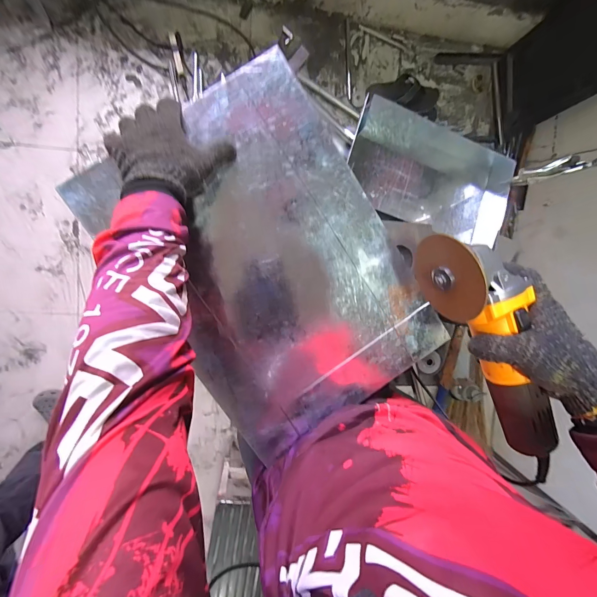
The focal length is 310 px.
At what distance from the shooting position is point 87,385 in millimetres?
211

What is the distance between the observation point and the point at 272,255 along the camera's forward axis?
450 millimetres

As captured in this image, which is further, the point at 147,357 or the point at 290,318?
the point at 290,318

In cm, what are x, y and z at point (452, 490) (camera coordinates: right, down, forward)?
(12.5, 15.6, 24.8)

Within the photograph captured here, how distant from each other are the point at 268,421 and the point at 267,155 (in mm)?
398

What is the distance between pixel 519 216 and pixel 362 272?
1278mm

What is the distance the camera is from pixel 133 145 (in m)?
0.35

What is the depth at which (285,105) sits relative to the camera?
16.90 inches

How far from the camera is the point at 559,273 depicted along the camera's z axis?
1153mm

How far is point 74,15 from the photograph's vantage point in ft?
3.28

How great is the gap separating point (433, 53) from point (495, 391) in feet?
4.76

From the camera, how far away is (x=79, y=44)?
1.03 metres

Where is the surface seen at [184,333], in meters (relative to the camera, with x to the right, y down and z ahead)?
(-0.103, 0.032, 0.277)

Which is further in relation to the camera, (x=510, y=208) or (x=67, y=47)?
(x=510, y=208)

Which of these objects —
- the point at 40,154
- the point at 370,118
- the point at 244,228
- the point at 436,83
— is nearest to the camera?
the point at 244,228

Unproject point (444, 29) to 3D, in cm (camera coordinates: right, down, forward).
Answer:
(57.6, -106.2, 120.6)

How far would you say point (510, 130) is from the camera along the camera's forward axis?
1.27 meters

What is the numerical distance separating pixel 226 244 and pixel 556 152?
146.3 centimetres

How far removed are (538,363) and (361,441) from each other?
7.96 inches

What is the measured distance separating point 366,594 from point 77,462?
189 mm

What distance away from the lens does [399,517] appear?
0.747 ft

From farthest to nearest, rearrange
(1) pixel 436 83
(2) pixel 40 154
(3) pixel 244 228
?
(1) pixel 436 83 > (2) pixel 40 154 > (3) pixel 244 228

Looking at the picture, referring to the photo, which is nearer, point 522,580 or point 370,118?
point 522,580
